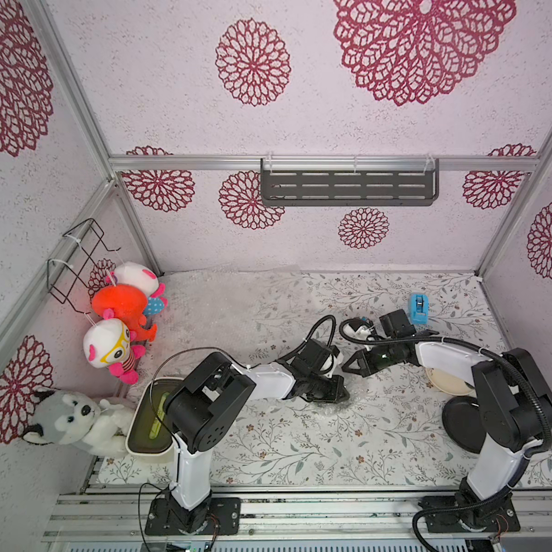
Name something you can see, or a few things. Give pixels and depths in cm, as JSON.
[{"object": "red orange plush toy", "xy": [125, 303], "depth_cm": 91.2}, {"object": "grey husky plush toy", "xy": [100, 428], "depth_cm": 77.2}, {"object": "white pink plush toy", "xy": [138, 275], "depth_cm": 96.1}, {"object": "white plush doll yellow glasses", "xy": [106, 343], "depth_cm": 81.4}]
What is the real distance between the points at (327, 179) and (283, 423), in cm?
67.2
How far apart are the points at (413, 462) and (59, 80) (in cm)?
121.2
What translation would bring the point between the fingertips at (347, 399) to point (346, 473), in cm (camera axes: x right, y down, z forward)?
-1.7, 14.9, -10.3
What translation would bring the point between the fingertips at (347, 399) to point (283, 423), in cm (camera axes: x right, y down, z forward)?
-17.3, 5.6, -2.7
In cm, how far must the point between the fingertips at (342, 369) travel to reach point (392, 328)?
19.7
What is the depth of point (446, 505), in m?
0.765
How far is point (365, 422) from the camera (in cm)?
89.8
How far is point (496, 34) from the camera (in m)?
0.745
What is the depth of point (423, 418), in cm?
90.6
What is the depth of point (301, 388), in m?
0.745
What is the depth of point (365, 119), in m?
0.876
